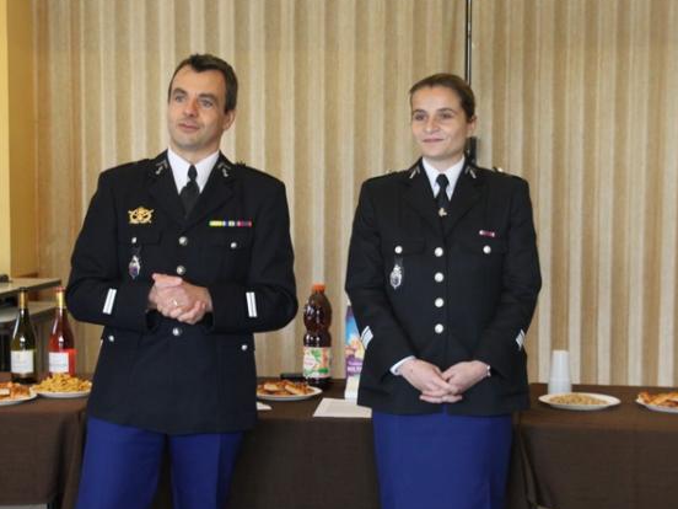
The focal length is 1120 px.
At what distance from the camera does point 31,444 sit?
3119 mm

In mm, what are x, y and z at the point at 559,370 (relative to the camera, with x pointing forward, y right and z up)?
(3438, 670, -353)

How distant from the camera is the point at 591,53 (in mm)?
5995

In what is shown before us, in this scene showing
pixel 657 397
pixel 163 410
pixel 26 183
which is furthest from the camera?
pixel 26 183

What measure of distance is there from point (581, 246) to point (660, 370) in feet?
2.58

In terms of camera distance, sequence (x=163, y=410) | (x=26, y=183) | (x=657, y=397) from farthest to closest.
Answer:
(x=26, y=183)
(x=657, y=397)
(x=163, y=410)

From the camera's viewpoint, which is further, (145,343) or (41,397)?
(41,397)

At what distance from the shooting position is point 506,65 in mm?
6043

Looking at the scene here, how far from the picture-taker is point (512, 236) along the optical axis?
286 cm

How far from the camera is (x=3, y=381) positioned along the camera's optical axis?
12.1 ft

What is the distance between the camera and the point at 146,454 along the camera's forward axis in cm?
275

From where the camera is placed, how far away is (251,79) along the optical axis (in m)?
6.18

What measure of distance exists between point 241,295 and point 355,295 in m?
0.32

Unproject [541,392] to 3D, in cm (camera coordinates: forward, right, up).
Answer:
(351, 63, -43)

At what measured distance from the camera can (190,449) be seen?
276 centimetres

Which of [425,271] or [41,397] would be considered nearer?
[425,271]

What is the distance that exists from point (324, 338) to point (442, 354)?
816 millimetres

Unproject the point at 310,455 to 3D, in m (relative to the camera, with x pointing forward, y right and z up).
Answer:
(3.10, -0.08, -0.56)

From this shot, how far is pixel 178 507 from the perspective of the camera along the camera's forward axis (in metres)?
2.78

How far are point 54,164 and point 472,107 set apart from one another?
3891 mm

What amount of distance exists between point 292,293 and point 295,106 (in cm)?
344

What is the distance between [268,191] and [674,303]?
3.75m
